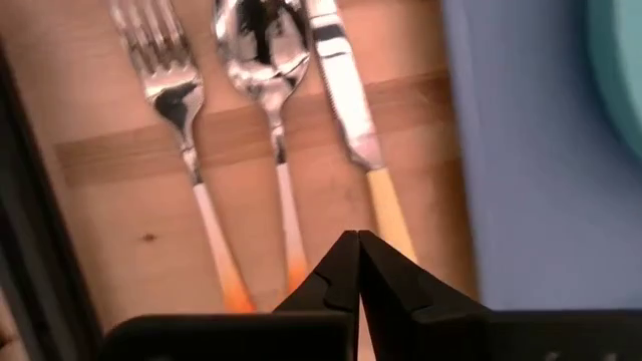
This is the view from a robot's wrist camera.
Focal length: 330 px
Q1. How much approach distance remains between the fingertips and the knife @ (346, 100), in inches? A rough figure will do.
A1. 3 inches.

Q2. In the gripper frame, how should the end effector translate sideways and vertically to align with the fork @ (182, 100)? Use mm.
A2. Left: 79 millimeters; up: 40 millimeters.

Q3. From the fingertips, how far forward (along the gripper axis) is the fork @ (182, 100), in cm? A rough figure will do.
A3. 6 centimeters.

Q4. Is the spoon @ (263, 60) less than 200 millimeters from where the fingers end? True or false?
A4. True.

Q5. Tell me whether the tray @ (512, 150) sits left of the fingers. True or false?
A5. False.

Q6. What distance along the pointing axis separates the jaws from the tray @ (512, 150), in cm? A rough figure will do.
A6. 7 centimeters.

